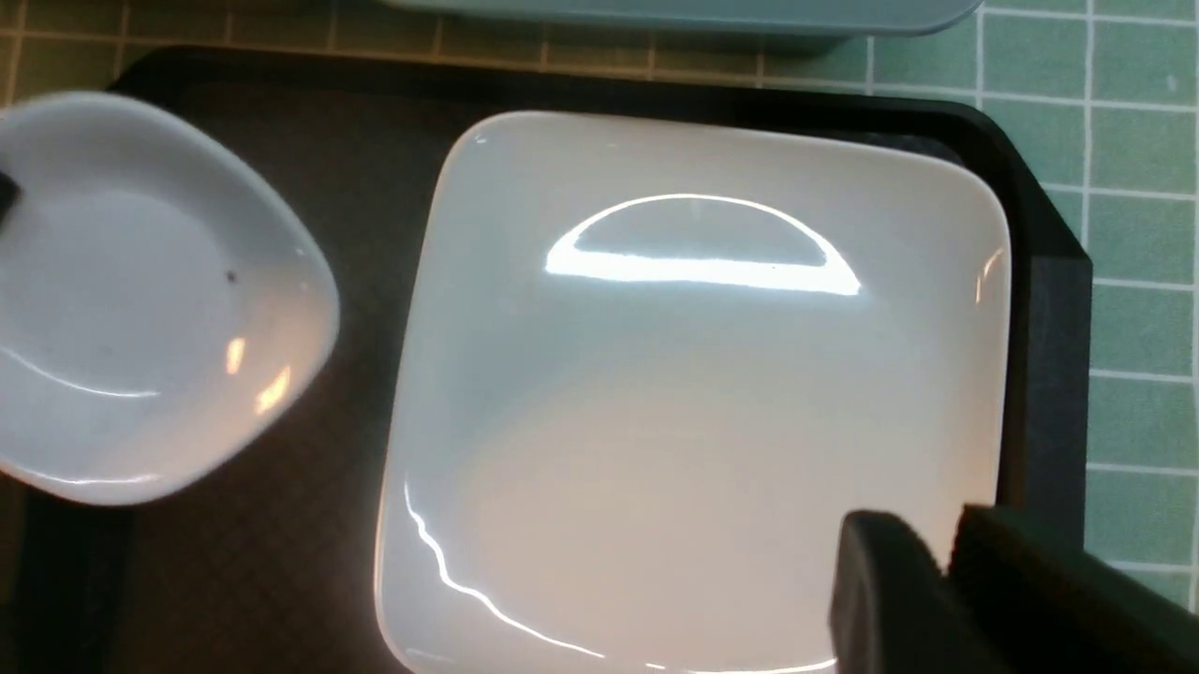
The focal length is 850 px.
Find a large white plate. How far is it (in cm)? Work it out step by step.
Location: (701, 368)
Endpoints: (398, 386), (998, 435)
Span in the image = √((998 − 398)² + (435 − 386)²) = 602 px
Real span ≈ 24.1 cm
Depth = focal length × real span / span in the image = 850 × 24.1 / 602 = 34.0 cm
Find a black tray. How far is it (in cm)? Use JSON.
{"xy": [244, 597], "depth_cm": 35.0}
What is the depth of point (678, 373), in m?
0.35
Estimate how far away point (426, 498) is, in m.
0.35
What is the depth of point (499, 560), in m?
0.35
